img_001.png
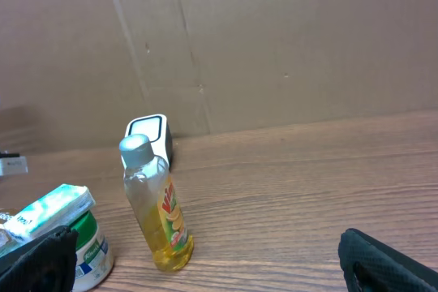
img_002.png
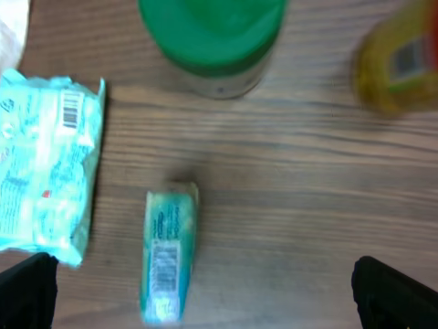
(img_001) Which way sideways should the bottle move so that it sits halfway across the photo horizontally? right
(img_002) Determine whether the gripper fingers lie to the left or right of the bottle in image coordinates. left
